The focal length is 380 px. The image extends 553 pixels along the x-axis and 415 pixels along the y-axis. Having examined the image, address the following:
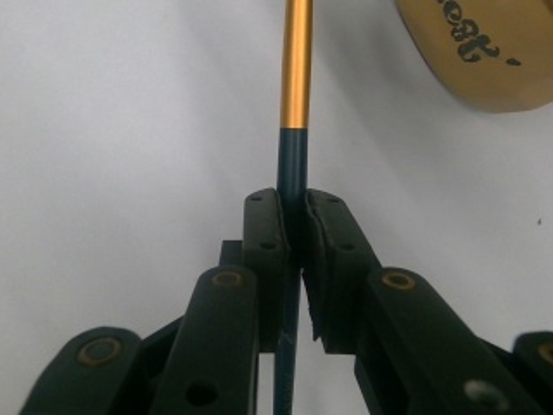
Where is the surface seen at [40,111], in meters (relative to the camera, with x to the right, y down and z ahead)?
(-0.088, -0.036, 0.135)

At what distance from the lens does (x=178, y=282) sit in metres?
0.145

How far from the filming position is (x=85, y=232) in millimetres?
140

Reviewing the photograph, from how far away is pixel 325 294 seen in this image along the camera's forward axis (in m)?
0.076

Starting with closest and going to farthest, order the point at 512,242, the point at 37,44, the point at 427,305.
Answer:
1. the point at 427,305
2. the point at 37,44
3. the point at 512,242

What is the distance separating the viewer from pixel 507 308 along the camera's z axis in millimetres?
155

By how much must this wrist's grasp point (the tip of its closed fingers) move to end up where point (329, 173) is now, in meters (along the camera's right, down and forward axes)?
(0.017, -0.019, 0.033)

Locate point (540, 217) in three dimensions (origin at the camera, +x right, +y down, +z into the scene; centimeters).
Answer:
(10.4, 0.4, 15.3)

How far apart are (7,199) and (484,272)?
0.616 ft

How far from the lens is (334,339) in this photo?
0.256 ft

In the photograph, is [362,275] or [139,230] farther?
[139,230]

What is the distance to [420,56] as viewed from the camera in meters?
0.143

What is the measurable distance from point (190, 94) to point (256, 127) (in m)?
0.027

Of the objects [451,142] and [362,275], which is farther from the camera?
[451,142]

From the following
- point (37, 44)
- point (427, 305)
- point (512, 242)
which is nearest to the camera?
point (427, 305)

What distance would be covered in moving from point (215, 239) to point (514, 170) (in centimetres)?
12.0

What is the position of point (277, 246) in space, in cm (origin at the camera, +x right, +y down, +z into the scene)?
(0.0, 0.8, 7.7)

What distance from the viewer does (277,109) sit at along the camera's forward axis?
142 mm

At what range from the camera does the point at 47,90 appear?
135 mm

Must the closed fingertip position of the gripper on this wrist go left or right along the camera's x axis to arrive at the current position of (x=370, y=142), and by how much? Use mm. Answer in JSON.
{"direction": "right", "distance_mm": 32}

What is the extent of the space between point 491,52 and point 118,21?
12.4 cm

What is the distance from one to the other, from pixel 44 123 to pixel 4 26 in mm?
37

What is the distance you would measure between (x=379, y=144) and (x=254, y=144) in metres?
0.048

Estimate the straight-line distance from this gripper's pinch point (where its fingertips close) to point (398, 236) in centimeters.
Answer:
5.8

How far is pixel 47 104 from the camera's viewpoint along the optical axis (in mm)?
135

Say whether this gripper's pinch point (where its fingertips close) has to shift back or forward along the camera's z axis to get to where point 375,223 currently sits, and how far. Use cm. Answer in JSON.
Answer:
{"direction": "forward", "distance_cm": 3.6}
